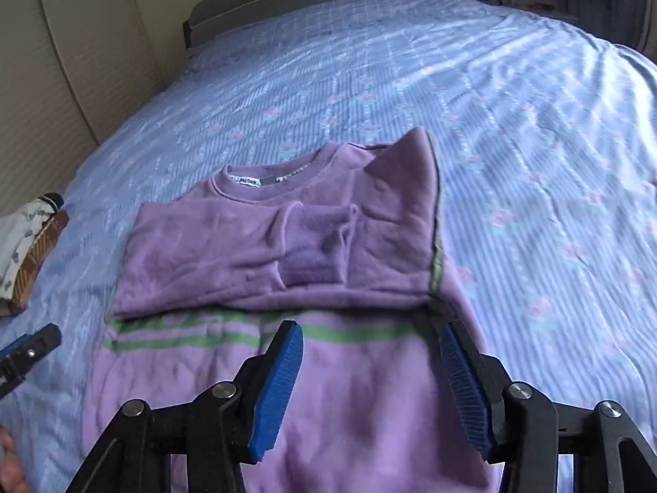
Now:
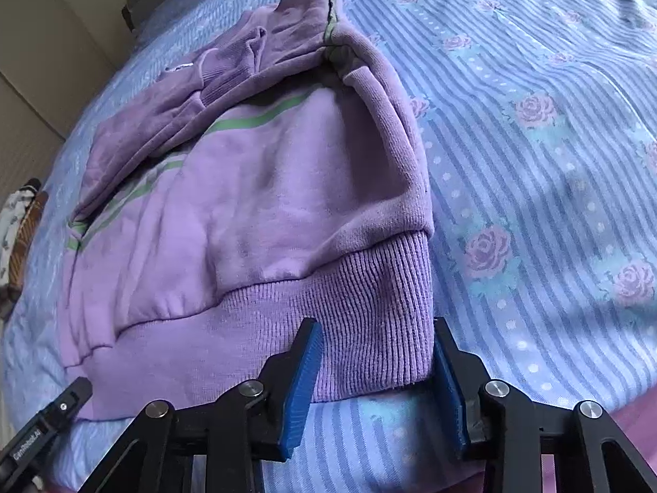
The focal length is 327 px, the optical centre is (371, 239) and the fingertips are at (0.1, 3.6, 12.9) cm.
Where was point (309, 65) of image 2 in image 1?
[408, 306]
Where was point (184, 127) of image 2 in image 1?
[257, 297]
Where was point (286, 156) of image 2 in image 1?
[383, 421]
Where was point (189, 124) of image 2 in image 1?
[263, 298]
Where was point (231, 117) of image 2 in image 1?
[316, 322]
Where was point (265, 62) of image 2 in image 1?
[357, 263]
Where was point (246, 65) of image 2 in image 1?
[337, 261]
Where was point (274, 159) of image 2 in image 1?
[371, 416]
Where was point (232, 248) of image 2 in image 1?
[328, 483]
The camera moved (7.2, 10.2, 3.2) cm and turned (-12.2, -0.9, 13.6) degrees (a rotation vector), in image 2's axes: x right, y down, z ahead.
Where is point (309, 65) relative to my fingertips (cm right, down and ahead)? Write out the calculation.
Same point in image 1: (408, 306)
Lens distortion: too large to triangulate
Depth ≈ 18.3 cm
Right of the camera ≈ -3.9 cm
Down from the camera ≈ -11.0 cm
Offset = (right, down, depth) - fingertips = (-3.9, -11.0, 18.3) - (0.1, 3.6, 12.9) = (-4.0, -14.6, 5.4) cm
If I closed now, would that point be between the fingertips? no
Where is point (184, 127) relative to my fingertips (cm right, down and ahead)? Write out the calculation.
Same point in image 1: (257, 297)
Lens distortion: too large to triangulate
Depth ≈ 22.0 cm
Right of the camera ≈ -15.1 cm
Down from the camera ≈ -9.0 cm
Offset = (right, down, depth) - fingertips = (-15.1, -9.0, 22.0) - (0.1, 3.6, 12.9) = (-15.2, -12.6, 9.1) cm
If I closed now, would that point be between the fingertips? no
